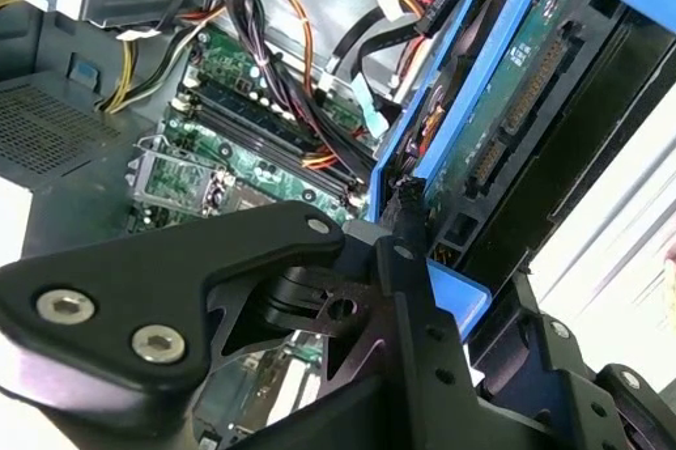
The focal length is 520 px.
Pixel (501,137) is 297 millimetres above the tabletop.
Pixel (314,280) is 330 millimetres above the tabletop.
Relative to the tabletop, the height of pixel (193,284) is 354 millimetres.
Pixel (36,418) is 377 millimetres above the tabletop.
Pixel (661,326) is 0 millimetres above the tabletop.
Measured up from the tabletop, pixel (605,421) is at 352 millimetres.
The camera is 419 millimetres above the tabletop.
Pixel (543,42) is 296 millimetres above the tabletop.
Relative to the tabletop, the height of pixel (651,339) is 0 millimetres.
